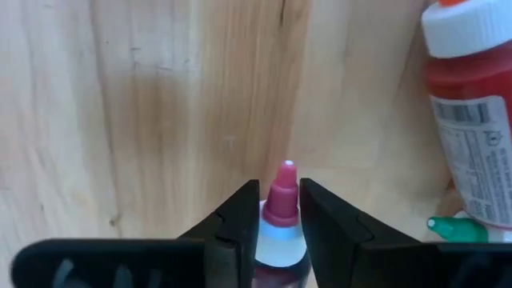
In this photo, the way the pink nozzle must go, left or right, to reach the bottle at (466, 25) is right.
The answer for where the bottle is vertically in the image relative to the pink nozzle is up.
